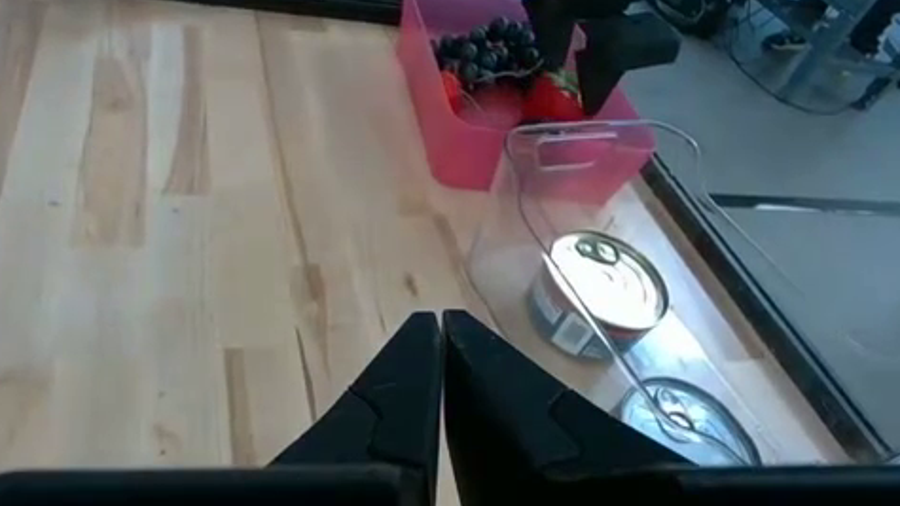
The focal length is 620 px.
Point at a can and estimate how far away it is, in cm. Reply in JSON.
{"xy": [599, 283], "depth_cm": 40.8}
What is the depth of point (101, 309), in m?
0.352
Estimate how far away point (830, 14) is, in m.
3.088
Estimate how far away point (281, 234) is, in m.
0.427
